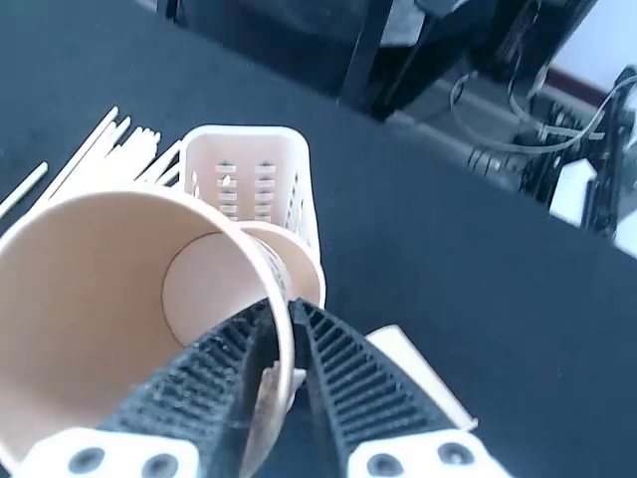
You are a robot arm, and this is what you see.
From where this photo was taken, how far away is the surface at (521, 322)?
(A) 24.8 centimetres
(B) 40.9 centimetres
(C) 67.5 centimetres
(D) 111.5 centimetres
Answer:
B
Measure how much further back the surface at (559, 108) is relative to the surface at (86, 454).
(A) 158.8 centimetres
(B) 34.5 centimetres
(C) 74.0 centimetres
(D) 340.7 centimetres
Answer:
A
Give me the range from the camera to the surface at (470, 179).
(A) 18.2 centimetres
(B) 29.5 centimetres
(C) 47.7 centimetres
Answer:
C
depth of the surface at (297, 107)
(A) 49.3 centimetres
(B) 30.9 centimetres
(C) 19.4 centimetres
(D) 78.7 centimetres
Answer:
A
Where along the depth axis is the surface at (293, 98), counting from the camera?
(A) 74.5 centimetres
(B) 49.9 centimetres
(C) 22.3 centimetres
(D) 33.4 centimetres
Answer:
B
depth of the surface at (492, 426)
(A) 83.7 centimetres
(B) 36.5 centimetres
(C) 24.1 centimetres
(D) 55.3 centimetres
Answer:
B
